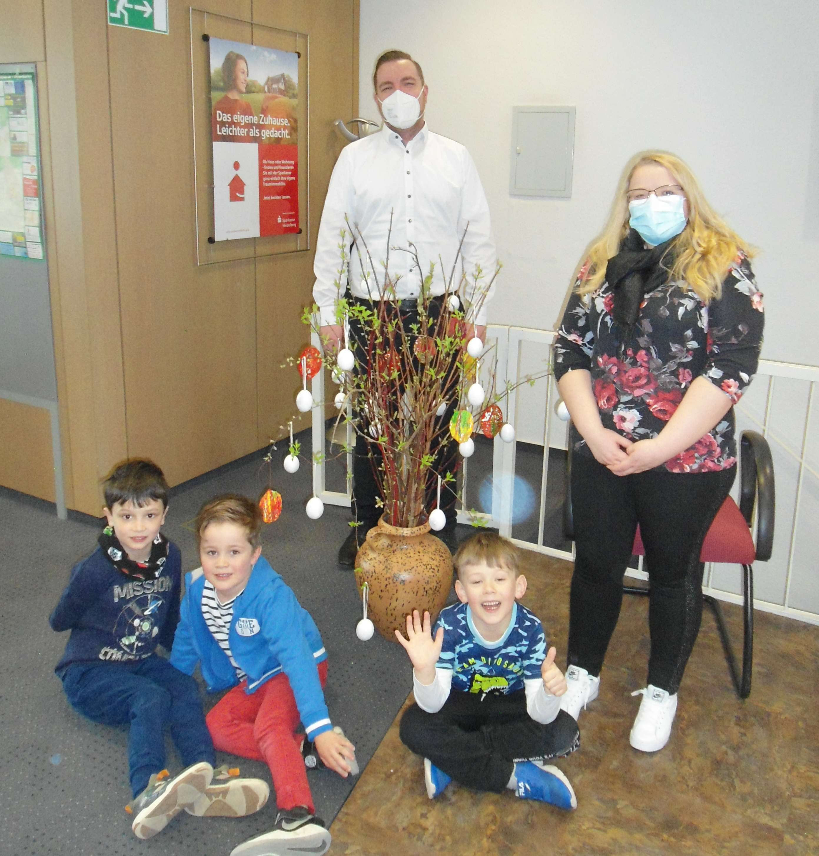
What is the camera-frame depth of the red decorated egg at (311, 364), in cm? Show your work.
Edge pixels: (309, 345), (309, 379)
Real size across the line of sight ≈ 9.2 cm
Size in the image = 379 - 345 = 34 px
Focal length ≈ 870 px
Distance from the camera = focal length * real size / size in the image = 870 * 9.2 / 34 = 235.4 cm
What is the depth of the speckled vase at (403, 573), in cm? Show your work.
Edge pixels: (390, 524), (390, 641)
Real size across the line of sight ≈ 31.9 cm
Size in the image = 641 - 524 = 117 px
Distance from the camera = focal length * real size / size in the image = 870 * 31.9 / 117 = 237.2 cm
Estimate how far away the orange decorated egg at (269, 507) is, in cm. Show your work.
Edge pixels: (270, 487), (270, 523)
Real size across the line of sight ≈ 8.8 cm
Size in the image = 523 - 487 = 36 px
Distance from the camera = focal length * real size / size in the image = 870 * 8.8 / 36 = 212.7 cm
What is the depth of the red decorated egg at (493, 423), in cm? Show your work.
Edge pixels: (492, 404), (492, 438)
Real size across the line of sight ≈ 9.4 cm
Size in the image = 438 - 404 = 34 px
Distance from the camera = focal length * real size / size in the image = 870 * 9.4 / 34 = 240.5 cm
